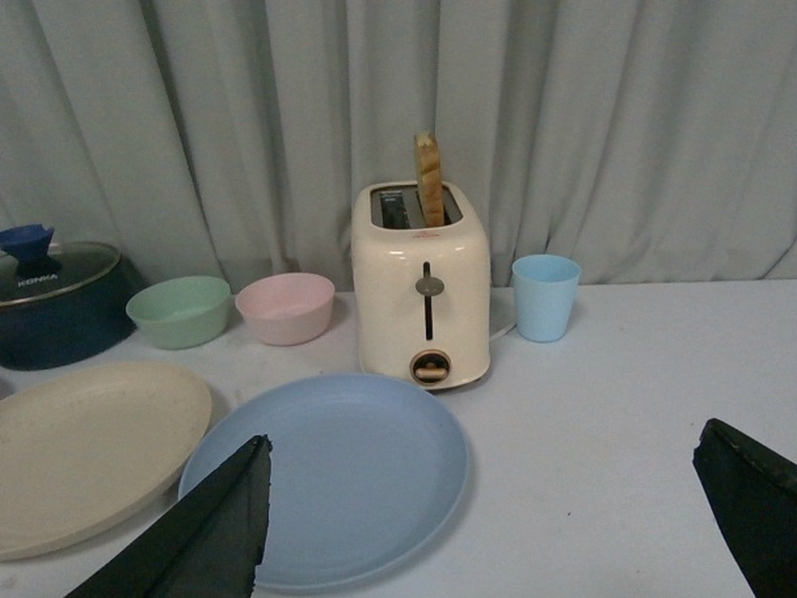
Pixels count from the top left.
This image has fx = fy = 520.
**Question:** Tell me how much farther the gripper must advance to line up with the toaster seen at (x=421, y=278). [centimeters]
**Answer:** roughly 33.9 cm

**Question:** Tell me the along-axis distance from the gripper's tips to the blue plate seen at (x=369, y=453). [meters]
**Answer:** roughly 0.259 m

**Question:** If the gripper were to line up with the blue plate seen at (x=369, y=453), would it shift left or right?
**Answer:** left

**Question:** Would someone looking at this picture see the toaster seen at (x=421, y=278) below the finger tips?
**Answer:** no

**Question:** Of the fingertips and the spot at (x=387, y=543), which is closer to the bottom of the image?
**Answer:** the spot at (x=387, y=543)

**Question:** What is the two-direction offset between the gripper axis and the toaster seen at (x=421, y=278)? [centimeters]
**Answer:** left: 0.8 cm, down: 12.7 cm

